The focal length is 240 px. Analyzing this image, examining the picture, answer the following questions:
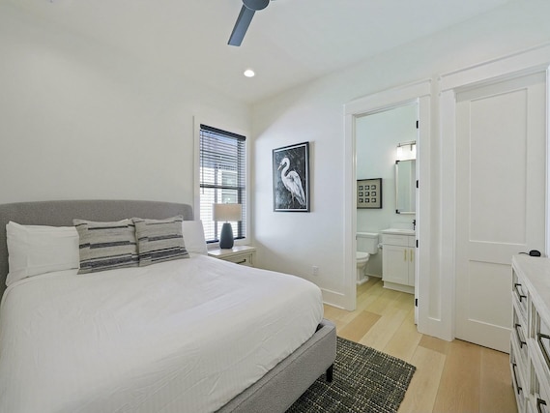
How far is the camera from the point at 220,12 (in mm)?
1973

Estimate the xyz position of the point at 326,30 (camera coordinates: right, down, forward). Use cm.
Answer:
(47, -160, 217)

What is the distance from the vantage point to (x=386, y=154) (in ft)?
12.8

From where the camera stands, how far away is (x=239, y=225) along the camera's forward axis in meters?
3.74

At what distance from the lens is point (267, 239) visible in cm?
358

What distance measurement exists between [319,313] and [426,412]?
80 cm

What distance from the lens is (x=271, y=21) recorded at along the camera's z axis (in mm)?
2071

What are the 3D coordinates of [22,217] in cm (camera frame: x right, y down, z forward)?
(-201, 8, 194)

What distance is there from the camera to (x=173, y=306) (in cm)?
123

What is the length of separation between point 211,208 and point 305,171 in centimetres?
140

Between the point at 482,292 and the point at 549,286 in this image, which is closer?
the point at 549,286

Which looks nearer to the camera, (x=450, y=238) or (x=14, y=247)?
(x=14, y=247)

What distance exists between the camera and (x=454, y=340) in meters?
2.11

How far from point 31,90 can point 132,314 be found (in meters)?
2.22

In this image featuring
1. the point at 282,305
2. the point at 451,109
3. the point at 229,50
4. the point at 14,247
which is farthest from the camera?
the point at 229,50

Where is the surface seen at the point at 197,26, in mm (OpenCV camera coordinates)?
(-687, -1604, 2149)

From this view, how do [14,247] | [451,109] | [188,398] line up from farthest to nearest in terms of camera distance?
[451,109], [14,247], [188,398]

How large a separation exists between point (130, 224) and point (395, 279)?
3352 mm

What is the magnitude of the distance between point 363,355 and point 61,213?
2807 millimetres

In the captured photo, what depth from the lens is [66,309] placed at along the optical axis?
1183mm

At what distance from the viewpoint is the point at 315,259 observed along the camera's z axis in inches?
119

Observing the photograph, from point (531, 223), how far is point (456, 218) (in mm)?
460
